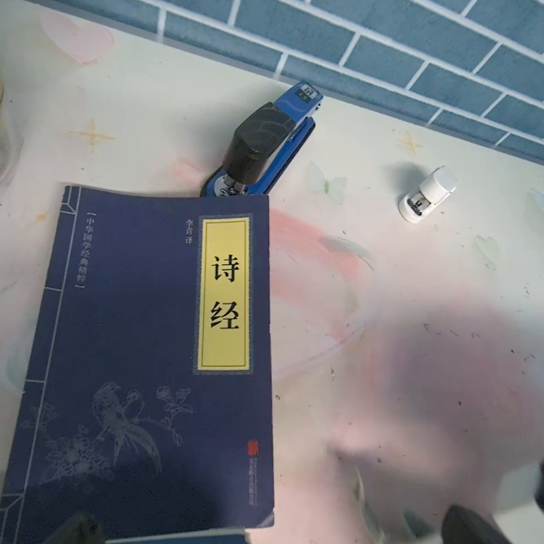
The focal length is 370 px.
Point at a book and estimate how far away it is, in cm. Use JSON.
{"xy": [144, 436], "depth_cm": 19.7}
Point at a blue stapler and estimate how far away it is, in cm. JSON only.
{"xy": [270, 135], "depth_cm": 24.8}
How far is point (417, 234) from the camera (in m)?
0.356
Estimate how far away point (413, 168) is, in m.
0.393
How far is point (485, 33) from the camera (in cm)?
38.1
